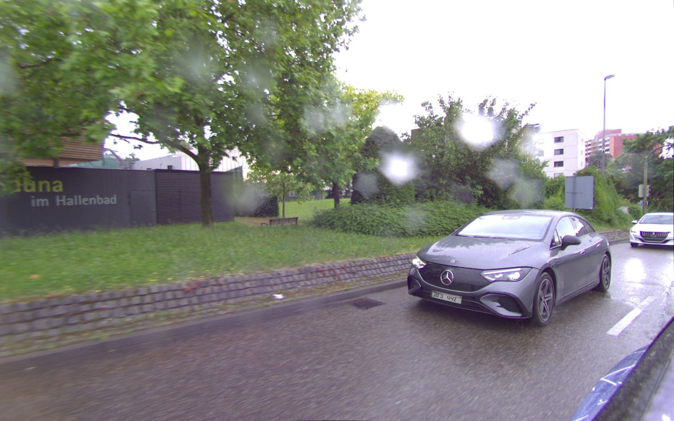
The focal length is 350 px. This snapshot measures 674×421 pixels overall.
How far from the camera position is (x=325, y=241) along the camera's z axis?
8.36 metres

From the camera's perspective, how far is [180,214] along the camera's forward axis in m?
21.5

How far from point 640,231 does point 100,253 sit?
61.3ft

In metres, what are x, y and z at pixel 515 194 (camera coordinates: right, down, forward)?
(7.72, -0.47, 14.68)

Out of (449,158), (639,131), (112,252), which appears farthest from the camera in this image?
(639,131)

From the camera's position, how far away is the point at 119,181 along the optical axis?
18.8m

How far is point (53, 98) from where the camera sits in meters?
6.54

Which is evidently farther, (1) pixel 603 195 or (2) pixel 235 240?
(1) pixel 603 195

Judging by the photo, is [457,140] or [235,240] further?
[457,140]

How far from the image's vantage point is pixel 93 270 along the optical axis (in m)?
4.67

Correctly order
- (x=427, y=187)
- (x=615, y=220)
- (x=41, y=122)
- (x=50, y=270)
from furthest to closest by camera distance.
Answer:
(x=615, y=220) > (x=427, y=187) > (x=41, y=122) > (x=50, y=270)

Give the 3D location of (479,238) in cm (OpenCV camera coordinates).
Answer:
(229, 48, 542)

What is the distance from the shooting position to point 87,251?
5818mm

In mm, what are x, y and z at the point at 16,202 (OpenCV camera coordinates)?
(-14096, -183, 15560)

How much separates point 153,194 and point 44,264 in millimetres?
16624

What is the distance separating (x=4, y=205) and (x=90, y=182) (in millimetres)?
3393

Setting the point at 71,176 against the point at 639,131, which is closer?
the point at 71,176

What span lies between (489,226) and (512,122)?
331 inches

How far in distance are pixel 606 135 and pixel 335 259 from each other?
84.1 feet

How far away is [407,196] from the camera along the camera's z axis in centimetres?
1172

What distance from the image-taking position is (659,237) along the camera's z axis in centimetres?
1392

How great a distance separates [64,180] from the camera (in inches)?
666

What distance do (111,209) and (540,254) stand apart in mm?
20088
